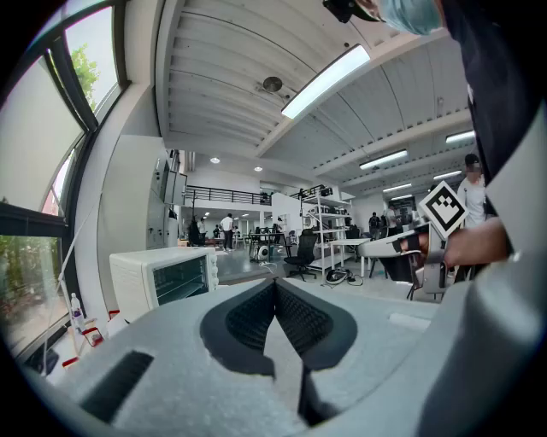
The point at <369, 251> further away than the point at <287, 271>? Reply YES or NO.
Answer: NO
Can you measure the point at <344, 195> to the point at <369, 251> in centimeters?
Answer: 555 centimetres
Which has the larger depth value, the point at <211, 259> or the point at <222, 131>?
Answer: the point at <222, 131>
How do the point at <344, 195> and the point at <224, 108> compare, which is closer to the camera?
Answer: the point at <224, 108>
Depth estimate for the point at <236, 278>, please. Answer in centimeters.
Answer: 223 centimetres
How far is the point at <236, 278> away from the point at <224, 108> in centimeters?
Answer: 290 centimetres
